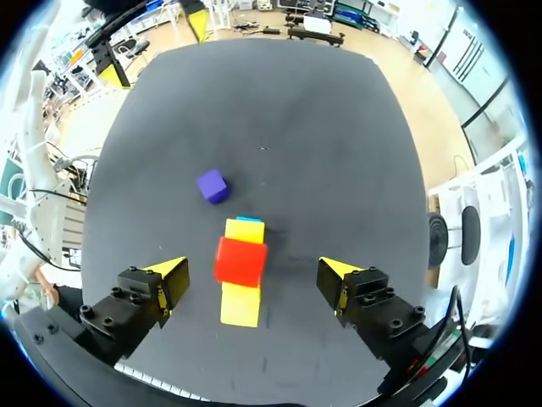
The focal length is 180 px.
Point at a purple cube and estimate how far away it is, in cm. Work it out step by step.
Pixel: (212, 184)
Edge pixels: (206, 173), (220, 201)
Size in the image = sqrt((220 - 206)^2 + (201 - 173)^2) = 31 px
Physical size: about 4.0 cm
Depth = focal length * physical size / size in the image = 180 * 4.0 / 31 = 23.2 cm
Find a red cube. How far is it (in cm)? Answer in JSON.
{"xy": [240, 260], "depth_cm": 10.7}
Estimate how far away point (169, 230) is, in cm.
23.0
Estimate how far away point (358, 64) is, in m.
0.319
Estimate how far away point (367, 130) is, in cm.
26.4
